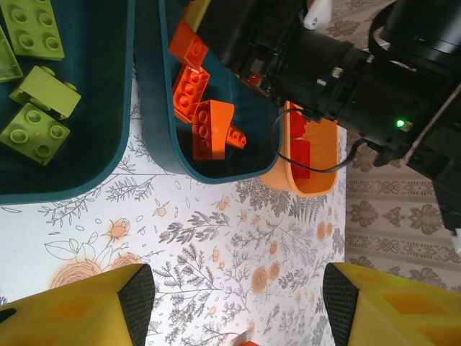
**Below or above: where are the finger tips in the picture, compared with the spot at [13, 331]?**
above

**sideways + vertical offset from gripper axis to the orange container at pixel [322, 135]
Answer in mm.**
150 mm right / 79 mm down

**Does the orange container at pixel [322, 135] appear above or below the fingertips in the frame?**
above

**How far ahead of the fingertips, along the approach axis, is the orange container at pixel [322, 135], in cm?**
about 39.3 cm

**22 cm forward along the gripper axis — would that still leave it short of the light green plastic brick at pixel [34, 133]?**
no

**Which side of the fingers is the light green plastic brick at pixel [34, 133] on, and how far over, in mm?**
137 mm left

